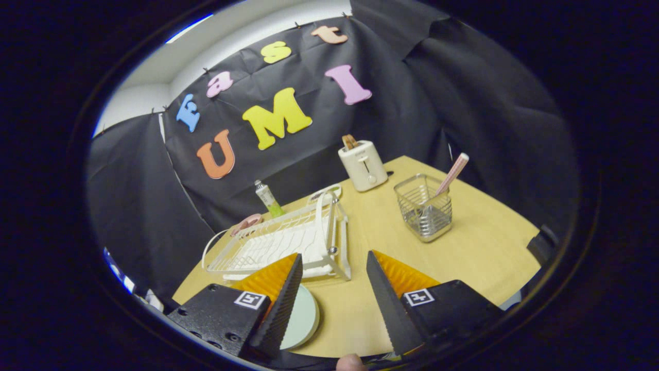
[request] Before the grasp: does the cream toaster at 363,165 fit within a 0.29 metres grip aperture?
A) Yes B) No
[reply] A) Yes
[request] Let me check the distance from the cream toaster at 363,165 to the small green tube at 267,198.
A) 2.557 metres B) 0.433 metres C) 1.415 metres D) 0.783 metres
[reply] B) 0.433 metres
